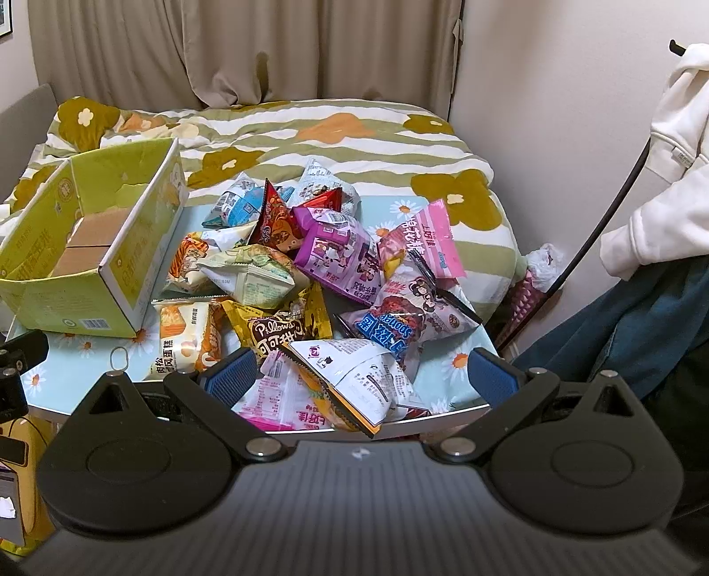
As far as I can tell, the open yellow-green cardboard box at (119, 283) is 30 cm from the camera.
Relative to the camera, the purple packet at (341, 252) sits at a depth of 35 cm.
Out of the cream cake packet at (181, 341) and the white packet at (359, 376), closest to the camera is the white packet.
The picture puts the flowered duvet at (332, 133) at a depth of 108 cm.
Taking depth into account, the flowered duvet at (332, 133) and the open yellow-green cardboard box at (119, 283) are 95 cm apart.
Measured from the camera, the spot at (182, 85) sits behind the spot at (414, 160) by 23 cm.
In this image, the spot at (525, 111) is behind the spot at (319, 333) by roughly 56 cm.
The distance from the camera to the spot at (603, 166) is 64 cm.
